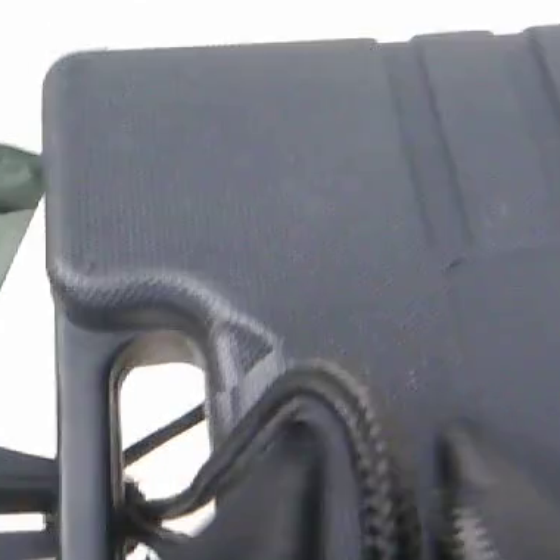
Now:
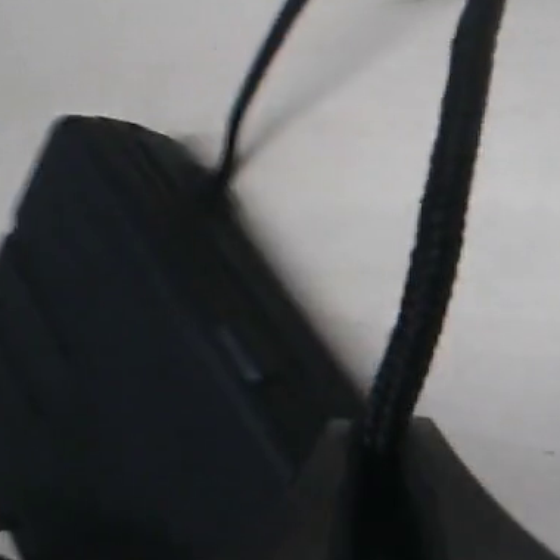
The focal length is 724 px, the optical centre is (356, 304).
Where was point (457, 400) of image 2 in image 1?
out of view
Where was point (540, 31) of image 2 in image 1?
out of view
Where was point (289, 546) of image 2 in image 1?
on the gripper
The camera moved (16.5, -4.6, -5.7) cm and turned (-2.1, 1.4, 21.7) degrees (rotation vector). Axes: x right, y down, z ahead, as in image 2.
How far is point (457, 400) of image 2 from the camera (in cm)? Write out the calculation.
Same point in image 1: out of view, so can't triangulate
Depth ≈ 25.0 cm
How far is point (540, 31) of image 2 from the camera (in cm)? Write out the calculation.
Same point in image 1: out of view, so can't triangulate
Depth ≈ 23.1 cm
